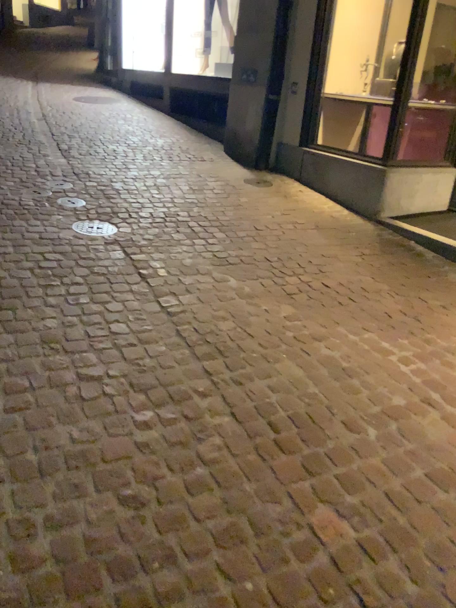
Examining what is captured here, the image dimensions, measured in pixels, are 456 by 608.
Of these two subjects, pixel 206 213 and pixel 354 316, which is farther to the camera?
pixel 206 213

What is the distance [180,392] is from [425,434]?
994 millimetres

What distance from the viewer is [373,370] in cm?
235

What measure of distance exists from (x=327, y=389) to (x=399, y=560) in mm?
795

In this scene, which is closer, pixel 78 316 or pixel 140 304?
pixel 78 316

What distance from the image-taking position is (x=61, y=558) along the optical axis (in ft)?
4.45

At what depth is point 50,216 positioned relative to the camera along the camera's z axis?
3.50 metres

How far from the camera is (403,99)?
161 inches

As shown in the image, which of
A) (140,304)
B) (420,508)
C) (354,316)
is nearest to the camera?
(420,508)

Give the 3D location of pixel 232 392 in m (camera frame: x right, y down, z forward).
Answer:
(0.02, 0.39, 2.09)

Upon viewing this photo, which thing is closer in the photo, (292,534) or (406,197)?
(292,534)

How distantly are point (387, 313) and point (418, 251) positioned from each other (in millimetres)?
1184

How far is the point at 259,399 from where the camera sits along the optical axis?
207cm

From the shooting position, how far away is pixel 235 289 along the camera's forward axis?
2.92 meters

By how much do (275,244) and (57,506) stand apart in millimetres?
2520

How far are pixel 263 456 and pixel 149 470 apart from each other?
0.41 meters

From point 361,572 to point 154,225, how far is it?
272 centimetres

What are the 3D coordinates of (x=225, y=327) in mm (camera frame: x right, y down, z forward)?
(-7, 153, 2523)

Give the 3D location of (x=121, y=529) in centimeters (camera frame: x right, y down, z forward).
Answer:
(-31, 68, 146)

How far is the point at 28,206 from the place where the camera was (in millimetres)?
3578

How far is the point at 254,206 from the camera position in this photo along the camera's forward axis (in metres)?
4.30

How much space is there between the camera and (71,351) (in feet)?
7.11

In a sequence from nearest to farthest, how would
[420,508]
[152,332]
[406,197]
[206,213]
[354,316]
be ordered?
[420,508]
[152,332]
[354,316]
[206,213]
[406,197]
